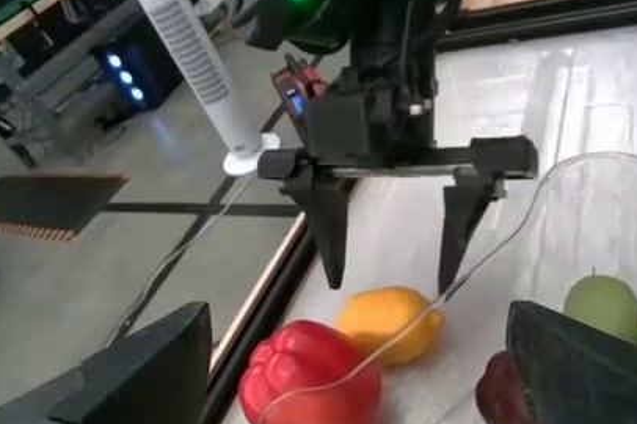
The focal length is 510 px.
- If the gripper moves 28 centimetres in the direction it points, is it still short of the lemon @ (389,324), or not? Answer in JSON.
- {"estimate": false}
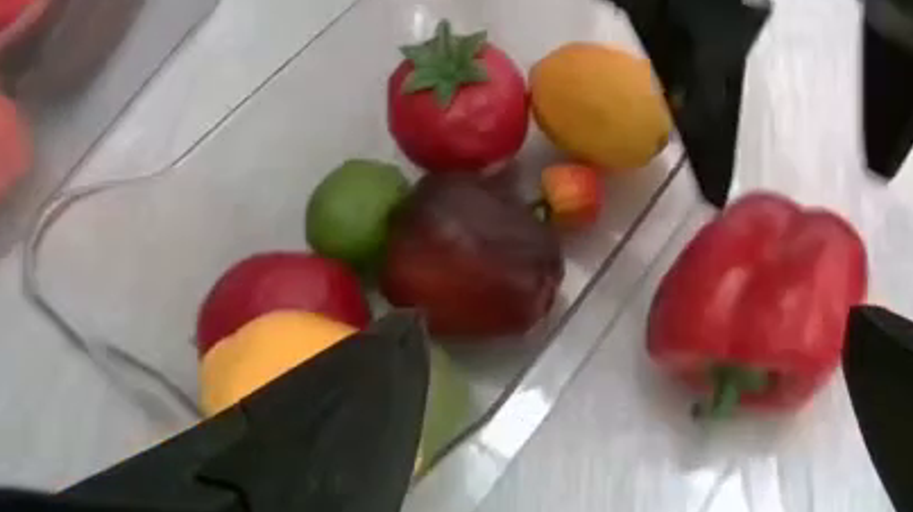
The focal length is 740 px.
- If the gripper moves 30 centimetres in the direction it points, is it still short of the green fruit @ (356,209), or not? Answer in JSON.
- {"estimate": false}
